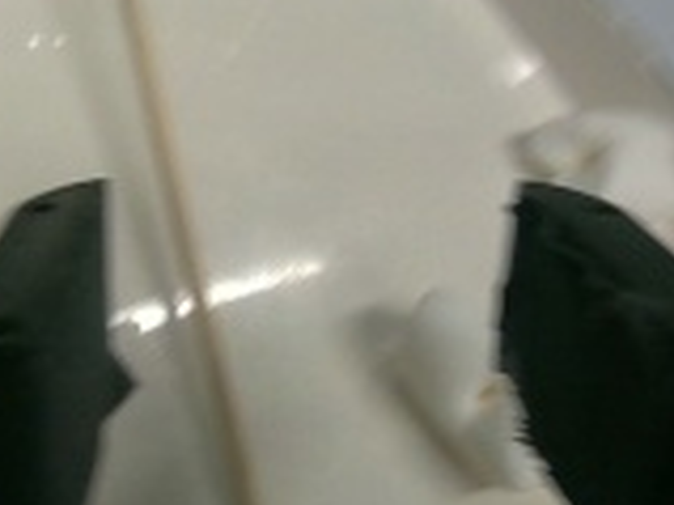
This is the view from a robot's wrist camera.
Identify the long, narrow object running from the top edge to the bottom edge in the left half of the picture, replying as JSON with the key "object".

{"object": "thin tan stick-like strip"}

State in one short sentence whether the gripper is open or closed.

The gripper is open.

How far does the camera sit from pixel 582,163?

Maybe 178 millimeters.

Who's closer to the camera, the thin wooden skewer near 175,201 or the spot near 345,74?

the thin wooden skewer

Camera-to-pixel 625,299 range?

It's roughly 82 millimeters from the lens.

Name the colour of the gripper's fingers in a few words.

Very dark green or black

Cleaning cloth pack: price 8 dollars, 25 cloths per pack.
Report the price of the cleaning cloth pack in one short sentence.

The cleaning cloth pack costs 8 dollars.

distance from camera to pixel 311,350?

Maybe 148 millimeters.

